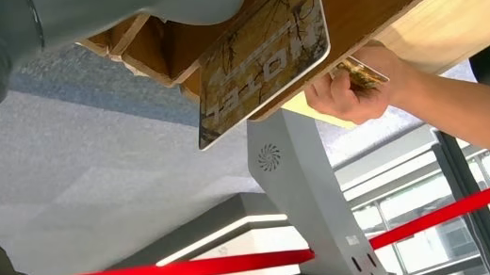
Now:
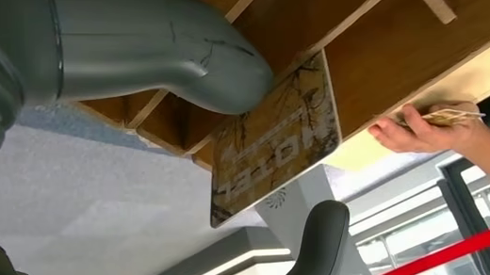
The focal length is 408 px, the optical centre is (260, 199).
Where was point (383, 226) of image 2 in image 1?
[376, 192]
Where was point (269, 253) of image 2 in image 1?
[264, 219]
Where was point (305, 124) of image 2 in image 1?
[294, 36]
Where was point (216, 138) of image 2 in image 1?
[203, 64]
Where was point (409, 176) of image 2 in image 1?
[403, 141]
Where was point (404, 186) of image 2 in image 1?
[399, 152]
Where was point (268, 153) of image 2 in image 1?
[255, 69]
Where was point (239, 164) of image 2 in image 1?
[227, 85]
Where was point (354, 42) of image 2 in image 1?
out of view
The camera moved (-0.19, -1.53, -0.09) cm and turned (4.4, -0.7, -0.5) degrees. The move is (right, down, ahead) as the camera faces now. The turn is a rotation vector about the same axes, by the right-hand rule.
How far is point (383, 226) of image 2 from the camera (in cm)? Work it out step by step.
Same point in image 1: (376, 192)
Lens distortion: small
Without the rotation = (376, 192) rotated by (-4.4, 0.7, 0.5) degrees = (382, 224)
Shift in y = 224 - 226 = -2 px, too small to triangulate
Estimated depth: about 393.2 cm
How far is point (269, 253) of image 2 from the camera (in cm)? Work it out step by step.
Same point in image 1: (264, 219)
Lens distortion: small
Without the rotation = (264, 219) rotated by (-4.4, 0.7, 0.5) degrees = (269, 251)
Shift in y = 251 - 253 = -2 px, too small to triangulate
Estimated depth: about 333.5 cm
